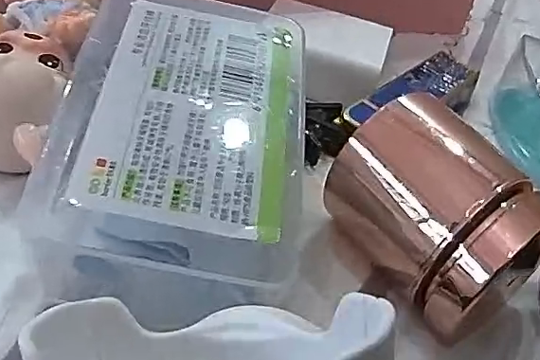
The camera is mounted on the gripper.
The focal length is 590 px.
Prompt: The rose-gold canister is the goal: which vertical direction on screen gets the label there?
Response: Down.

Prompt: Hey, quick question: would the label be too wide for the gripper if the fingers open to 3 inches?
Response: No.

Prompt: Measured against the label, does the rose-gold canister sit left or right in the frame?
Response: Right.

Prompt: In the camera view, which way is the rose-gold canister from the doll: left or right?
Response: Right.

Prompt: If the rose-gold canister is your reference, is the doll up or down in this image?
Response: Up.

